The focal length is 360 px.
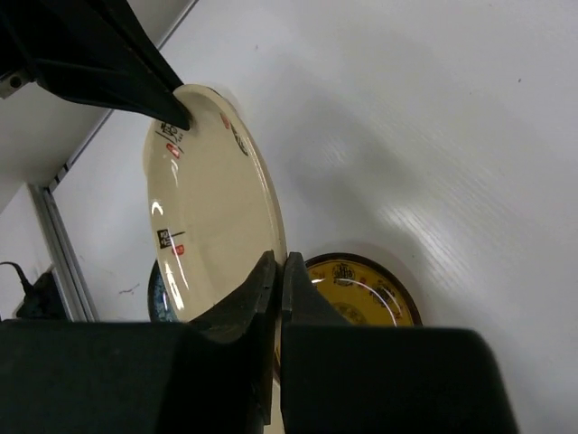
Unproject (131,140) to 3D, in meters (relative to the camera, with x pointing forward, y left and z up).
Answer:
(0.534, 0.251, 0.112)

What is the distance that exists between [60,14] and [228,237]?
12.8 centimetres

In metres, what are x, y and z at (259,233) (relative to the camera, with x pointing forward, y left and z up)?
(0.174, 0.018, -0.009)

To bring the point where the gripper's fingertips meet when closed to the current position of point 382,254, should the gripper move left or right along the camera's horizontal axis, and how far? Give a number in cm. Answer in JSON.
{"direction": "right", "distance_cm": 8.5}

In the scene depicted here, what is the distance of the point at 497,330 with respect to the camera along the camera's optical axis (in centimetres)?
27.8

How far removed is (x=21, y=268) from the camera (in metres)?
0.590

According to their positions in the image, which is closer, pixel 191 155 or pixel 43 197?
pixel 191 155

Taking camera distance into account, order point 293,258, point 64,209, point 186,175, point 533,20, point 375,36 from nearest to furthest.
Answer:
1. point 293,258
2. point 186,175
3. point 533,20
4. point 375,36
5. point 64,209

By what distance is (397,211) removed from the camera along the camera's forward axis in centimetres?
33.1

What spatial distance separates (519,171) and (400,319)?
0.159 metres

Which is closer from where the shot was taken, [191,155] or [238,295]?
[238,295]

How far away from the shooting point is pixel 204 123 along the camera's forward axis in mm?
186

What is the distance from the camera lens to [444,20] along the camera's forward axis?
0.343 m

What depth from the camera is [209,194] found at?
205 millimetres

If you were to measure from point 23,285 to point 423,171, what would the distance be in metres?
0.627

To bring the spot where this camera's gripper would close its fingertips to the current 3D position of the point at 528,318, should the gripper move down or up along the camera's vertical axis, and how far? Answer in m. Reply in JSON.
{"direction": "down", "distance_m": 0.061}

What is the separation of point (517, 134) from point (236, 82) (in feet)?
1.061

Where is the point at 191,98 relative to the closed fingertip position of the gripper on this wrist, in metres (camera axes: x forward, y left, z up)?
(0.028, 0.047, 0.077)

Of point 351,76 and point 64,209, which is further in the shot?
point 64,209

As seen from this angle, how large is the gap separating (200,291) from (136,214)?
31.9 centimetres

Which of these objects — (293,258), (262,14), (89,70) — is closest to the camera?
(293,258)

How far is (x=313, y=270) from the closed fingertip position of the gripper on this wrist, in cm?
20.5

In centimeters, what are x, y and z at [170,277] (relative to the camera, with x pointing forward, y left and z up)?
(23.7, 8.5, -4.2)

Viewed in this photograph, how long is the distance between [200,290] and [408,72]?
28.5cm

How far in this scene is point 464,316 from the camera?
0.290m

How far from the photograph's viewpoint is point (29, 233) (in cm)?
60.1

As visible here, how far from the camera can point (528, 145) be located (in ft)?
0.956
